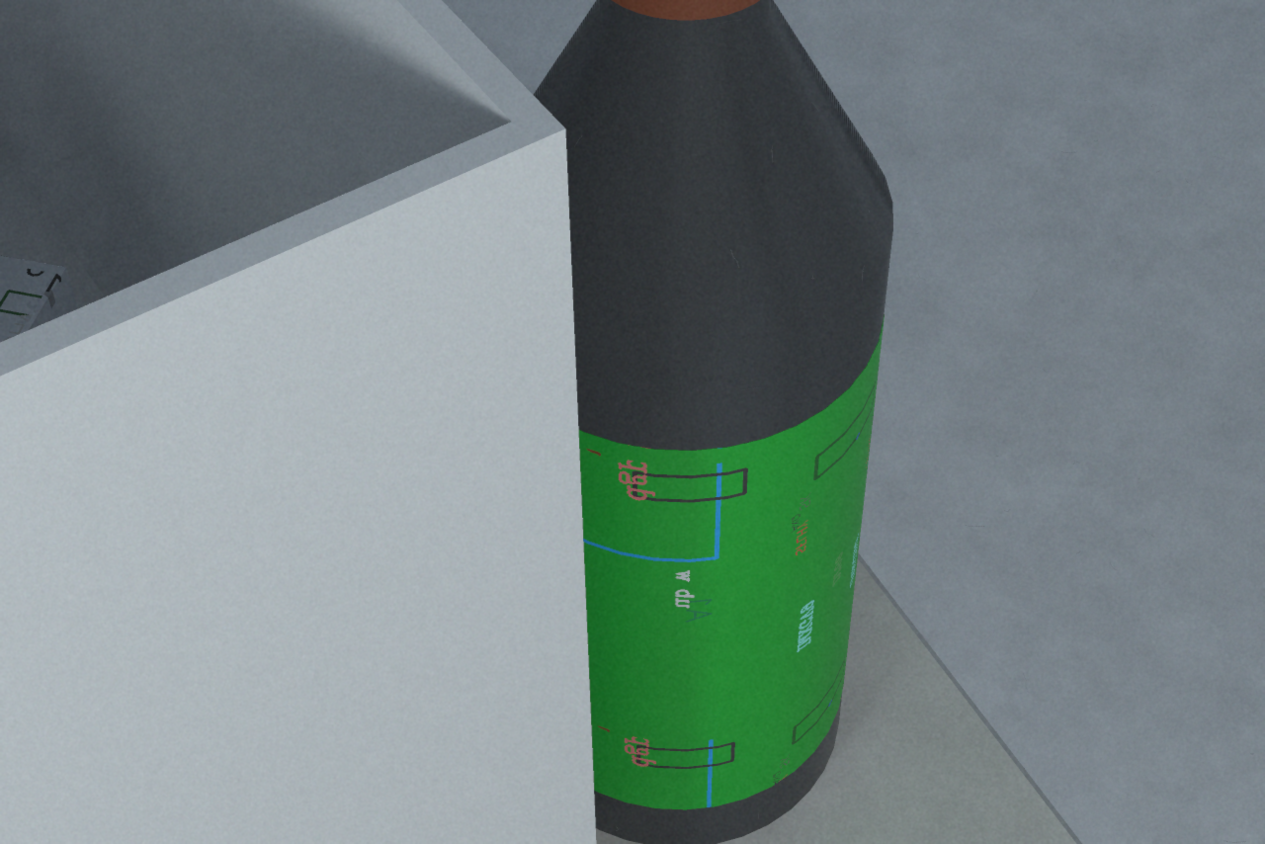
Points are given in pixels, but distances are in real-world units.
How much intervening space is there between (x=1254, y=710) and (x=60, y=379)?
1266 mm

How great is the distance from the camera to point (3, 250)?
0.56 meters

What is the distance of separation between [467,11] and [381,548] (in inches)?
64.25

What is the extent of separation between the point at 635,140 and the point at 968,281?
1362 mm

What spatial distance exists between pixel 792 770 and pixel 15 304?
0.18 m

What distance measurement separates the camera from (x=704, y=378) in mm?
344

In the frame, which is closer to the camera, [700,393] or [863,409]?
[700,393]

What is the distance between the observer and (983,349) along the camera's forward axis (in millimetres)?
1619

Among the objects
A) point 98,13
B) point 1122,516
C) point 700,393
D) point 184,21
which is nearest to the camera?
point 700,393

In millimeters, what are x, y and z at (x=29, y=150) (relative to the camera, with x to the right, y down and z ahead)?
(-153, -69, 556)

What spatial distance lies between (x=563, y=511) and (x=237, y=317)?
0.08 m

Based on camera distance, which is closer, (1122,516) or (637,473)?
(637,473)

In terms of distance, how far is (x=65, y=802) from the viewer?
0.30 metres

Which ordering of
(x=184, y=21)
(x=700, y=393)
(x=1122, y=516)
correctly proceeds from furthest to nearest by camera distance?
1. (x=1122, y=516)
2. (x=184, y=21)
3. (x=700, y=393)

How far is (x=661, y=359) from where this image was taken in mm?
341

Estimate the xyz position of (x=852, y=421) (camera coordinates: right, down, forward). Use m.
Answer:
(0.038, 0.000, 0.374)

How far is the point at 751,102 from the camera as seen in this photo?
0.33m

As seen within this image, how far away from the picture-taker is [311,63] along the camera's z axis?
326 mm

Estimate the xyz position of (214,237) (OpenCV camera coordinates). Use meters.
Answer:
(-0.081, -0.036, 0.425)

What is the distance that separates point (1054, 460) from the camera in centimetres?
154.8

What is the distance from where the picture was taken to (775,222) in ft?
1.10

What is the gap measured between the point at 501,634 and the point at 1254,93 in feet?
5.24
